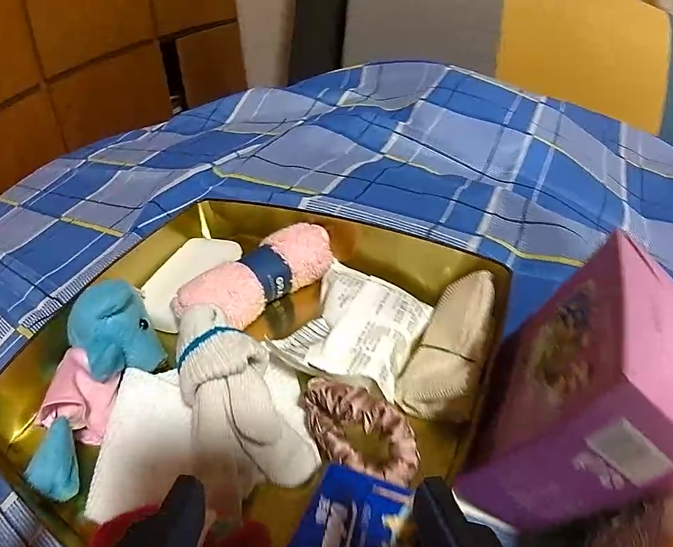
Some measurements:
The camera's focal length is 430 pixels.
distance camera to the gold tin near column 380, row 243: 323 mm
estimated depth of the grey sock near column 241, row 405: 211 mm
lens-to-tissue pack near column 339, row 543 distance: 155 mm
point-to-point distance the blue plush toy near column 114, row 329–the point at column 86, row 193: 427 mm
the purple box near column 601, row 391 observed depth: 113 mm
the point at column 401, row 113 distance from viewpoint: 627 mm
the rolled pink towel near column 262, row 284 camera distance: 289 mm
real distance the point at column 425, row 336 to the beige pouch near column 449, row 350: 24 mm
